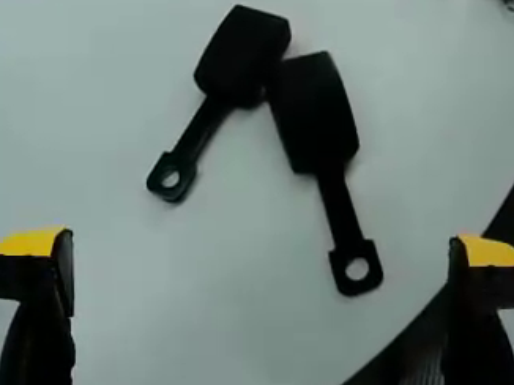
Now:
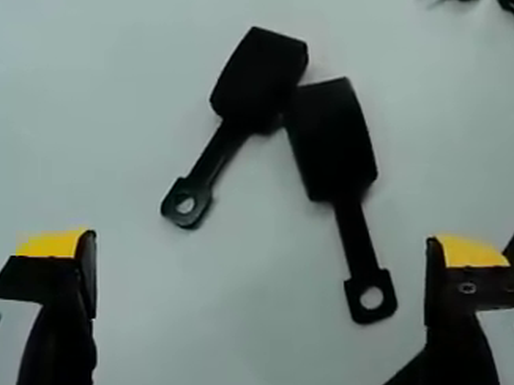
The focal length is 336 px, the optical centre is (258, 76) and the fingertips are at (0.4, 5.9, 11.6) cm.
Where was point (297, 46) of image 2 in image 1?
[279, 23]
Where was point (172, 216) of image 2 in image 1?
[158, 191]
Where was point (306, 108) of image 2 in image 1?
[288, 82]
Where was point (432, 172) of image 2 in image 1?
[416, 147]
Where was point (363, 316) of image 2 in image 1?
[349, 288]
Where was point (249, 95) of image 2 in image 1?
[233, 70]
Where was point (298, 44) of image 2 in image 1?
[280, 21]
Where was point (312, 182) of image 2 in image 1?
[296, 155]
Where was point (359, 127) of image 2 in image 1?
[341, 100]
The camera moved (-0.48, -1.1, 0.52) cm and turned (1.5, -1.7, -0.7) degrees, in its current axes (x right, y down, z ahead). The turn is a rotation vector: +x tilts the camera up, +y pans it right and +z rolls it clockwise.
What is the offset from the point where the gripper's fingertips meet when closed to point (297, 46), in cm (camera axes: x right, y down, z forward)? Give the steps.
In image 1: (279, 23)
Lens distortion: small
Corrected for the turn = (279, 23) rotated by (-1.5, 1.7, 0.7) degrees = (290, 32)
Disparity in y = 32 - 46 = -14 px
Pixels from centre = 32 - 76 = -44 px
Depth = (focal length * move down - pixels from centre * move ahead) / disparity = (336 * (-1.1) - (-44) * 0.52) / (-14) = (-369.6 - (-22.88)) / (-14) = -346.72 / (-14) = 24.8 cm
Right of the camera = (x - centre x) * depth / focal length = (297 - 258) * 24.8 / 336 = 2.9 cm
Down from the camera = (y - centre y) * depth / focal length = (46 - 76) * 24.8 / 336 = -2.2 cm
Offset = (right, down, depth) - fingertips = (2.9, -2.2, 24.8) - (0.4, 5.9, 11.6) = (2.5, -8.1, 13.2) cm
Is that point where the fingertips would close? no
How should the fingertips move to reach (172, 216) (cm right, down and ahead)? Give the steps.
In image 1: (158, 191)
Lens distortion: too large to triangulate
Estimated depth: about 20.7 cm
Right of the camera: about -5.8 cm
Down from the camera: about 9.4 cm
Offset = (right, down, depth) - fingertips = (-5.8, 9.4, 20.7) - (0.4, 5.9, 11.6) = (-6.2, 3.5, 9.1) cm
Is that point where the fingertips would close? no
